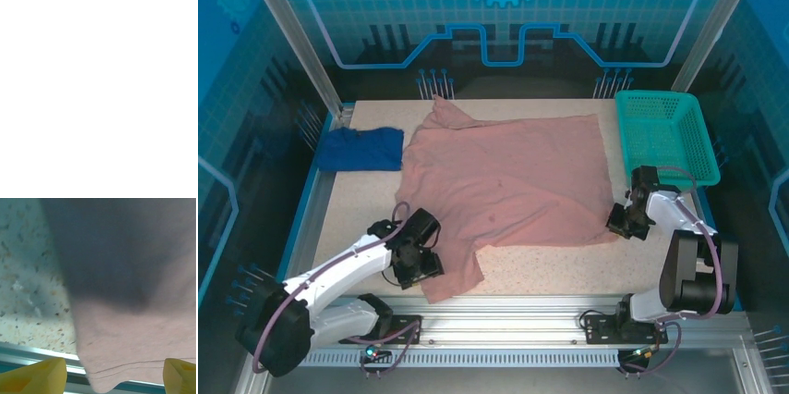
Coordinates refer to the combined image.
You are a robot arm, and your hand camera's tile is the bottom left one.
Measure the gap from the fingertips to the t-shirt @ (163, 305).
around 50 millimetres
